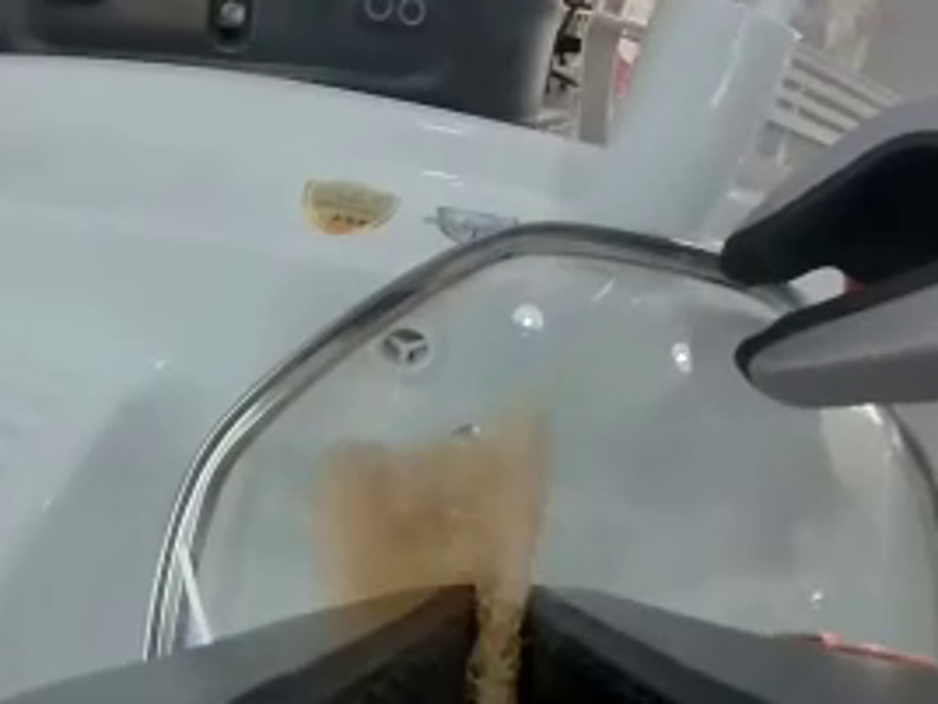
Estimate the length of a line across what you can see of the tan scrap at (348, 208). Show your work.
True span ≈ 3.8 cm
Endpoints: (302, 208), (393, 208)
Span in the image = 393 - 302 = 91 px
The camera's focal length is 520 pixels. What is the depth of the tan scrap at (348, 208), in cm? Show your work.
Depth = focal length · true span / span in the image = 520 · 3.8 / 91 = 21.7 cm
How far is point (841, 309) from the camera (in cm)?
13.5
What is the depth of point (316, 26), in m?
0.357
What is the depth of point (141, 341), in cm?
18.1
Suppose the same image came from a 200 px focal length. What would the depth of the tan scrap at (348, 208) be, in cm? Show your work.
Depth = focal length · true span / span in the image = 200 · 3.8 / 91 = 8.4 cm
